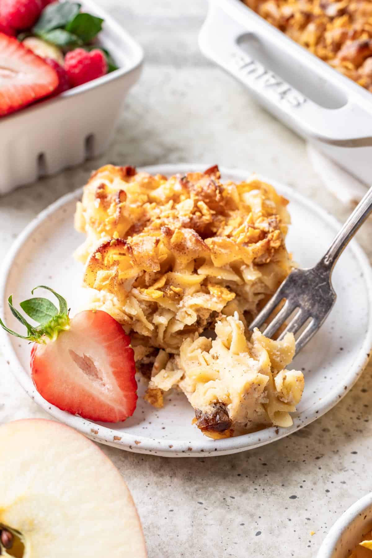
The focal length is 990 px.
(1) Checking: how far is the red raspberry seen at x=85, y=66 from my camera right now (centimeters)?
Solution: about 50cm
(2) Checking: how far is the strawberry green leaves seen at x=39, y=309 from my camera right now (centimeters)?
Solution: about 39cm
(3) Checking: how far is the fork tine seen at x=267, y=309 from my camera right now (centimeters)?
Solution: about 42cm
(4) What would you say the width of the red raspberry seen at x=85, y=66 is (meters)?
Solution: about 0.02m
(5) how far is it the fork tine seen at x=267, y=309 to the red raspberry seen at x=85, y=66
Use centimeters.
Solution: about 17cm
